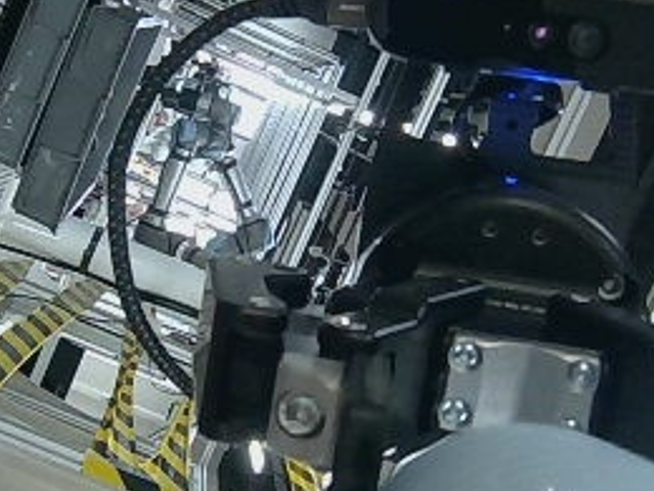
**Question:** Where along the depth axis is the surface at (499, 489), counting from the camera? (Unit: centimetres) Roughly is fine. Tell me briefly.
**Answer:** 16 centimeters from the camera.

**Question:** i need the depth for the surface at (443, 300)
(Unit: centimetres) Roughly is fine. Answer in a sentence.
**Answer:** The camera is 24 centimeters from the surface at (443, 300).

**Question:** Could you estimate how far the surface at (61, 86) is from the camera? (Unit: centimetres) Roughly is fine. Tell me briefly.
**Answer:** Roughly 214 centimeters from the viewpoint.

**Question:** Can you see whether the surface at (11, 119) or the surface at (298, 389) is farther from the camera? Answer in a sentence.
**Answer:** It would be the surface at (11, 119).

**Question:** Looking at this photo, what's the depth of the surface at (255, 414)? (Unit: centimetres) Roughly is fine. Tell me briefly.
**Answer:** Roughly 22 centimeters.

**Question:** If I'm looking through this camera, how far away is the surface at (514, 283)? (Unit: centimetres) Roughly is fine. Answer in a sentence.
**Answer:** The surface at (514, 283) sits about 28 centimeters away.

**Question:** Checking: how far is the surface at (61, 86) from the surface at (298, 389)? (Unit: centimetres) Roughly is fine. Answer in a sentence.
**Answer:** I get 201 centimeters.

